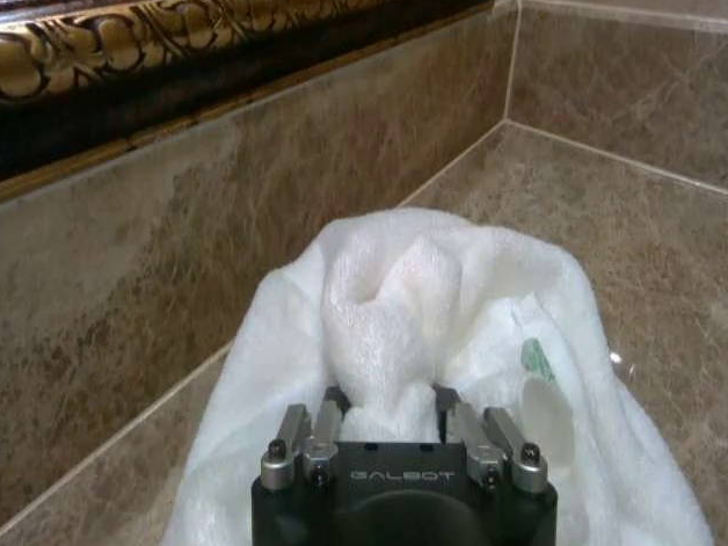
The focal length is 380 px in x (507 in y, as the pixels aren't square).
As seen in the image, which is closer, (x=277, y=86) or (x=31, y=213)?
(x=31, y=213)

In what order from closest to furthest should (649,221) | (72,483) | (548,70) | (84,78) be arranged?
(84,78) → (72,483) → (649,221) → (548,70)

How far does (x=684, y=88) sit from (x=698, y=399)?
0.29m

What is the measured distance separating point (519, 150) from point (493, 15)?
127mm

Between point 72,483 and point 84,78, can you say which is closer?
point 84,78

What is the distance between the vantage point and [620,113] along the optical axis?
446 millimetres

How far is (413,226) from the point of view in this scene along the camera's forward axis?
230mm

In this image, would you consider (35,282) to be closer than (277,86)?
Yes

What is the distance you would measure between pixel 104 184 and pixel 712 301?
43.6 cm

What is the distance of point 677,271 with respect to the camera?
0.33 metres

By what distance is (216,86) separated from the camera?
0.22 m

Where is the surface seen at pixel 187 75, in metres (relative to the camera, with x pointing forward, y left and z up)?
(0.205, 0.095, 0.080)

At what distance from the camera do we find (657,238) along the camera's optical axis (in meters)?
0.36

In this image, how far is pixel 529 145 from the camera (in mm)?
490

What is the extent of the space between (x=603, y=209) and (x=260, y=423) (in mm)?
387

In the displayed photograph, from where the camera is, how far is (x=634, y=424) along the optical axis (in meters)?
0.19

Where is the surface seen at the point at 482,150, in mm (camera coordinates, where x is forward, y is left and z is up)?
(486, -154, 120)

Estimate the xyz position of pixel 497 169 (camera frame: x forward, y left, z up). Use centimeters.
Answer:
(45.3, -16.1, 9.4)

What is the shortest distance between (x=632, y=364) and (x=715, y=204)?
246 mm

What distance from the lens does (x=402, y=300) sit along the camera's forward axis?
0.20 metres

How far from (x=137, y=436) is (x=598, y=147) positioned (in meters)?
0.53

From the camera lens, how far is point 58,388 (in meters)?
0.20

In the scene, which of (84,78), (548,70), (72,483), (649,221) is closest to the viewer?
(84,78)
